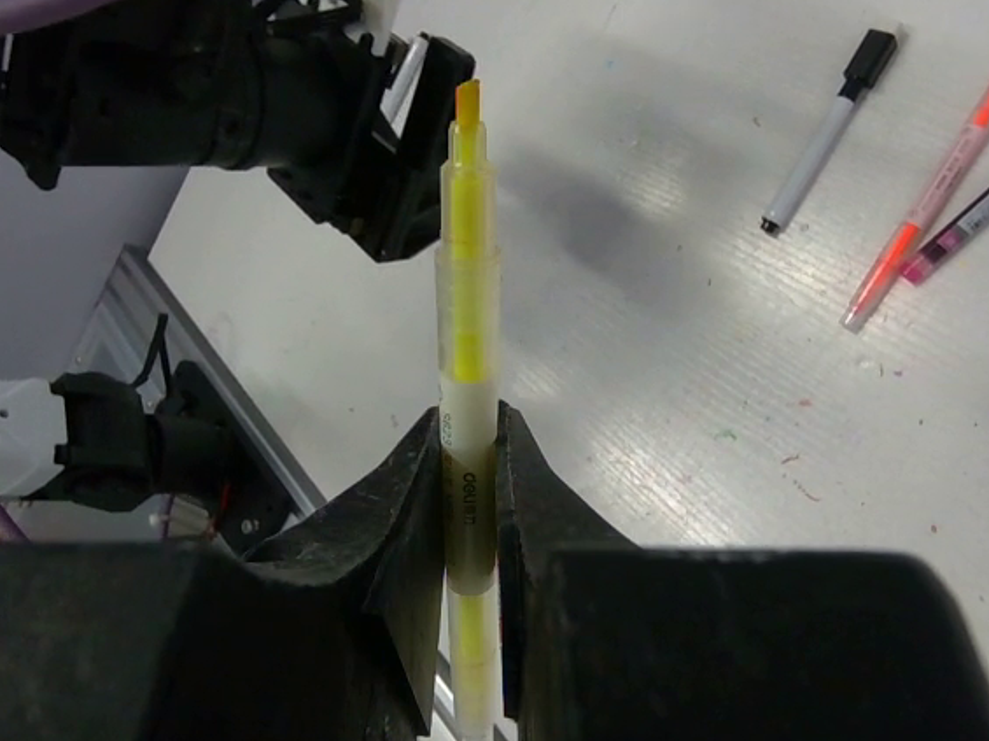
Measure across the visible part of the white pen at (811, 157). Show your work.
Physical size ≈ 10.5 cm
Edges: (767, 232), (886, 33)
Apparent size = √((886 − 767)² + (232 − 33)²) = 232 px
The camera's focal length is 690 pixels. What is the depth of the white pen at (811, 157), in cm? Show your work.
Distance from the camera = focal length × physical size ÷ apparent size = 690 × 10.5 ÷ 232 = 31.2 cm
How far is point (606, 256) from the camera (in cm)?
40.0
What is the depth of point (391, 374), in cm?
48.3
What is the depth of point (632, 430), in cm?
37.4
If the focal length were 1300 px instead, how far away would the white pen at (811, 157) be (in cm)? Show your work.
Distance from the camera = focal length × physical size ÷ apparent size = 1300 × 10.5 ÷ 232 = 58.8 cm
